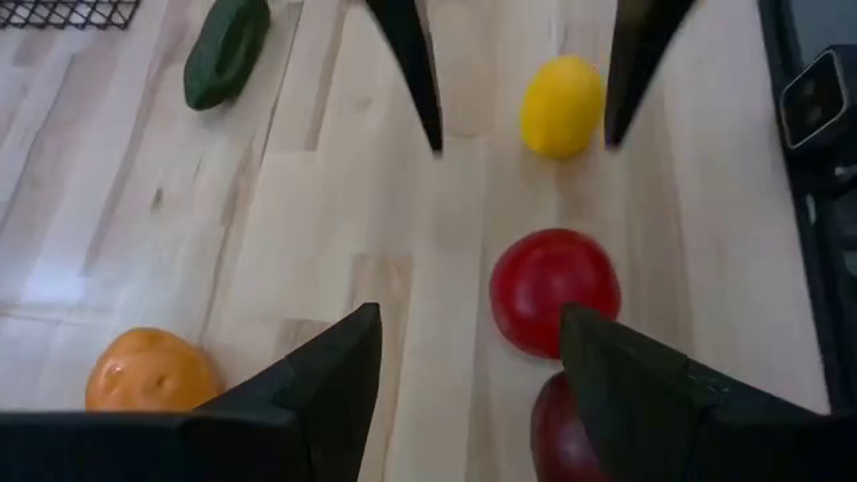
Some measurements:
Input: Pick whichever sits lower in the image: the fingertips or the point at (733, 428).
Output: The point at (733, 428) is lower in the image.
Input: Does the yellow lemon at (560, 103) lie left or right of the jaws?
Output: Looks like right.
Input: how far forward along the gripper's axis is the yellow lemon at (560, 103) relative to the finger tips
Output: 17.6 centimeters ahead.
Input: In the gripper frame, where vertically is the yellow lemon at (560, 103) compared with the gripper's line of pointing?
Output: Should be 4.7 centimeters up.
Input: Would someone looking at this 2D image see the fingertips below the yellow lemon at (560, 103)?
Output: Yes.
